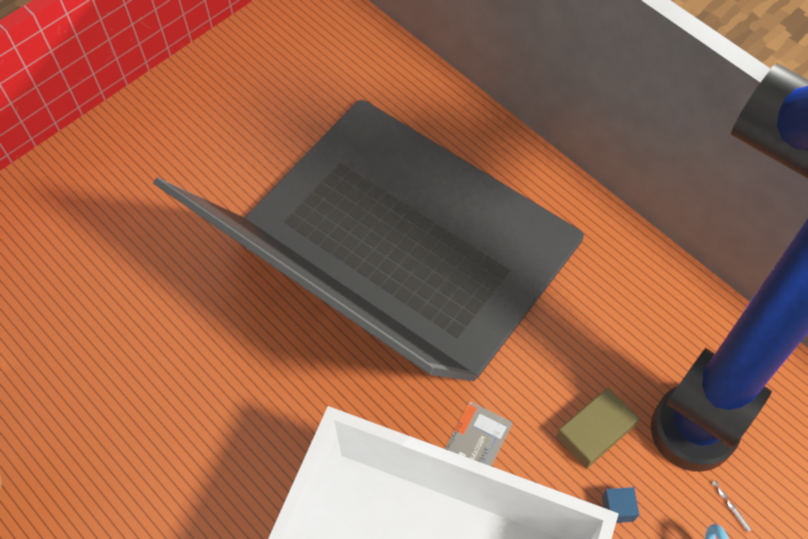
Estimate the real-world distance between the card located at x=479, y=434 and the cube located at x=622, y=504.
A: 171 millimeters B: 733 millimeters C: 354 millimeters D: 82 millimeters
A

Judge whether the laptop located at x=404, y=241 lies more than 2300 millimeters away from the camera.
A: No B: Yes
A

distance from camera to the spot at pixel x=410, y=169?
A: 3994 millimeters B: 1241 millimeters C: 2226 millimeters D: 691 millimeters
B

what depth is the card located at x=479, y=434 at
A: 2373 millimeters B: 495 millimeters C: 226 millimeters D: 1084 millimeters
D

Distance of the cube located at x=622, y=504 from the lens?
A: 1780 millimeters B: 581 millimeters C: 1016 millimeters
C

How far are the laptop located at x=404, y=241 and the spot at pixel x=410, y=169 from each other?
A: 54 millimeters B: 106 millimeters
B

Give me the depth of the spot at pixel x=557, y=41.
A: 1120 millimeters B: 710 millimeters C: 285 millimeters D: 450 millimeters
A

